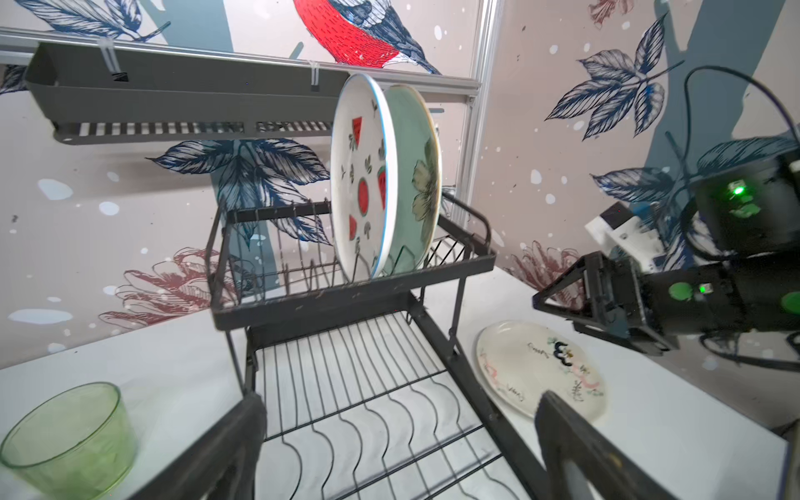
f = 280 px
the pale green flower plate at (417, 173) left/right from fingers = 22 millimeters right.
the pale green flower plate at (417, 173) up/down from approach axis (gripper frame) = 22 millimeters up.
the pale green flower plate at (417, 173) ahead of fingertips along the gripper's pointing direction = 213 millimeters.
